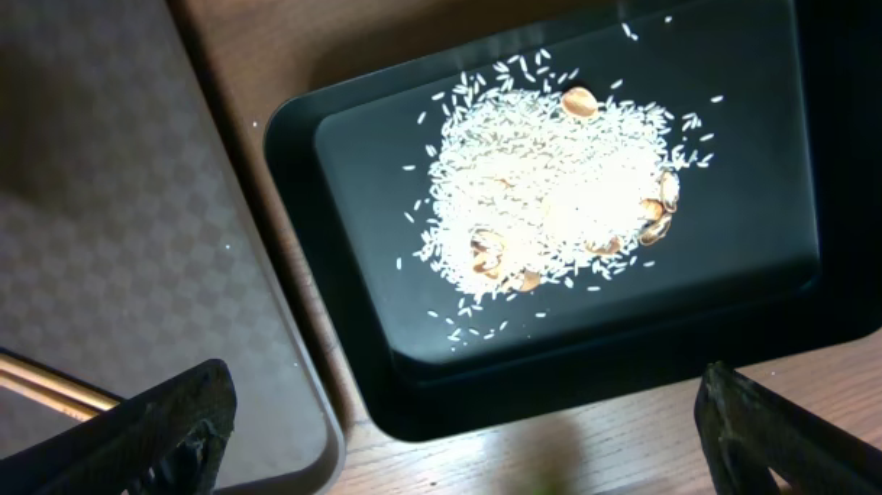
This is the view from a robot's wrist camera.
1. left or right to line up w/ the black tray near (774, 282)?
Right, as far as I can tell.
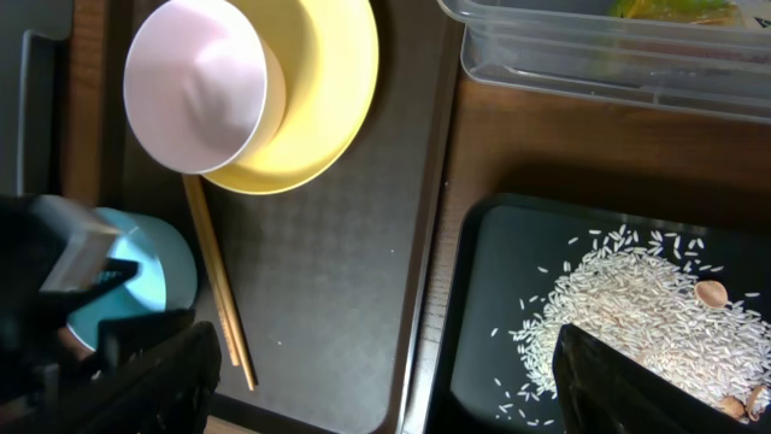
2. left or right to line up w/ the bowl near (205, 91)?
Left, as far as I can tell.
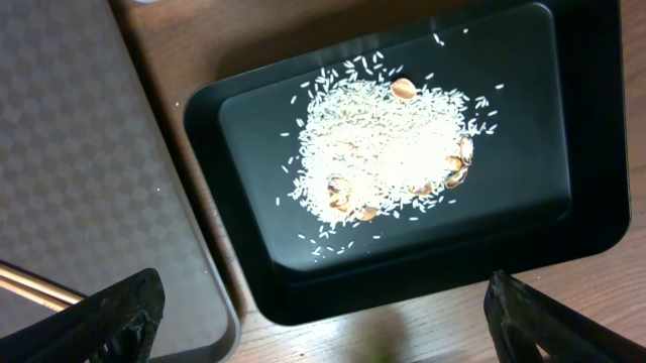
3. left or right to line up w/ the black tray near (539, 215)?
Right, as far as I can tell.
